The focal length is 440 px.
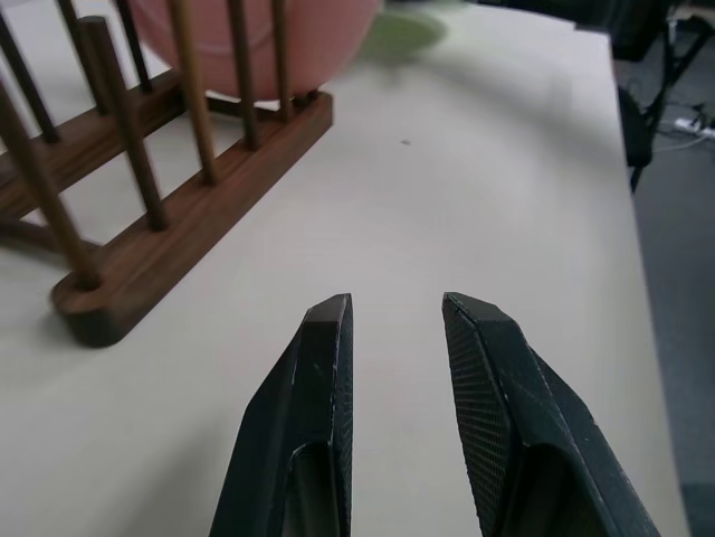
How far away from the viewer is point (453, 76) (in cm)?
38.4

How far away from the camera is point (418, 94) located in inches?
13.70

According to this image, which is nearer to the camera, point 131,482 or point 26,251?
point 131,482

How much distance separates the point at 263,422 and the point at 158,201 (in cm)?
13.3

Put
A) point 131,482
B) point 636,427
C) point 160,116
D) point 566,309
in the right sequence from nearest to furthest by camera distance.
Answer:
point 131,482, point 636,427, point 566,309, point 160,116

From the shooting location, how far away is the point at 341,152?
0.903 ft

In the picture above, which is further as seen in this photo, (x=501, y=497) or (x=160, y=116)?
(x=160, y=116)

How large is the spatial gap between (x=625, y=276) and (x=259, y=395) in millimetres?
201

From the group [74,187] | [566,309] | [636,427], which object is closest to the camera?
[636,427]

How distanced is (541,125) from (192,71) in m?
0.253

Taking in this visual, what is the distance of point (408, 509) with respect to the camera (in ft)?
0.395

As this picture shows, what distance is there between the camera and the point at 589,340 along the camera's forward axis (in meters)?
0.179

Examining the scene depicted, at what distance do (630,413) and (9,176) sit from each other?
0.930 feet

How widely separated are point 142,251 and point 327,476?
14.0 cm

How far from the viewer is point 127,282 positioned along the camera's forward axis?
158mm

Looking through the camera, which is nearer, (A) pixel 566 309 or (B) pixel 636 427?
(B) pixel 636 427

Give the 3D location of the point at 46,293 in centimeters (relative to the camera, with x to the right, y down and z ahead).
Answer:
(-12.6, 0.9, 17.6)

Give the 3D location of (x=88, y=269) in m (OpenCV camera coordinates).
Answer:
(-0.092, -0.001, 0.149)

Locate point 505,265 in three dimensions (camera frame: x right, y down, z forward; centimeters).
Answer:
(6.9, -0.2, 20.7)

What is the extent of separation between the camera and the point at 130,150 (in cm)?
15.3

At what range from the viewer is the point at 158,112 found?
281 mm

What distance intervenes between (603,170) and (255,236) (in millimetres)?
226

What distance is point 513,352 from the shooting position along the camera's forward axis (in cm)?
7.2
